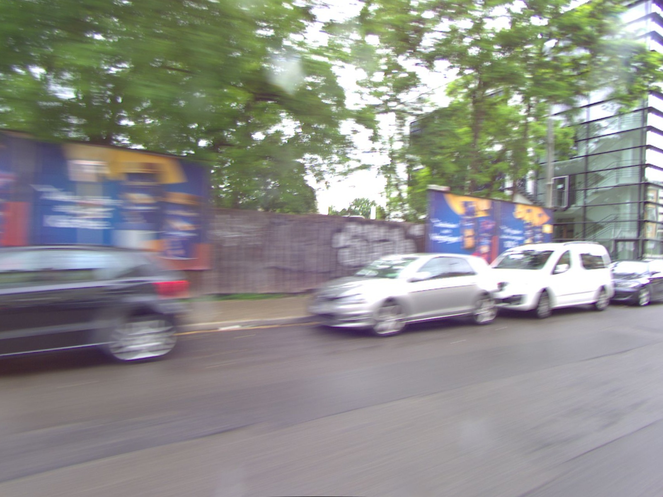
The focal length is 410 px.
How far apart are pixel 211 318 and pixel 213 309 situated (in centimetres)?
80

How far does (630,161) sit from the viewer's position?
27594mm

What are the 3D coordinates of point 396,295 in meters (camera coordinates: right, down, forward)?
(1.13, 0.80, 7.19)

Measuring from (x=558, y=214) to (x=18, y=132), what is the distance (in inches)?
1347

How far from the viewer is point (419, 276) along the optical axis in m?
7.67

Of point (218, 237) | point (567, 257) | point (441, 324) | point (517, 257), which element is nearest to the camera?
point (441, 324)

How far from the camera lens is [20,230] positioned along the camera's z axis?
7.85 meters

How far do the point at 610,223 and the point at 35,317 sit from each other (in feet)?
96.9

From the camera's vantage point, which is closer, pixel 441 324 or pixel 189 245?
pixel 441 324

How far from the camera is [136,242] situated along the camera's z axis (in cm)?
710

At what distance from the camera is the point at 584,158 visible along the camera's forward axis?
28.6 meters

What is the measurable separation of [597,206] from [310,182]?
63.7 feet

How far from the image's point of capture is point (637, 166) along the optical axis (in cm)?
2716

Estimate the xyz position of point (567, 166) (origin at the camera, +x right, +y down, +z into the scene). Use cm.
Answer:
(1737, -580, 3067)

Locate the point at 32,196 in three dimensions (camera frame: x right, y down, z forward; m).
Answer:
(-5.94, -0.98, 7.94)

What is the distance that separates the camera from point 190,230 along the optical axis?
378 inches

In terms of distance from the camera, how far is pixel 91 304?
15.2ft

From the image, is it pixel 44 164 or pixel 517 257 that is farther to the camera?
pixel 517 257

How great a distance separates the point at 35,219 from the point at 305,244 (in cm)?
620

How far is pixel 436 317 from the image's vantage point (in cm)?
876

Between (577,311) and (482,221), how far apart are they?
585cm

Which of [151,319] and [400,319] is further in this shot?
[400,319]

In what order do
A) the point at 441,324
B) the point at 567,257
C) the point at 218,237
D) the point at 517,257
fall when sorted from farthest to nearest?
1. the point at 517,257
2. the point at 567,257
3. the point at 218,237
4. the point at 441,324
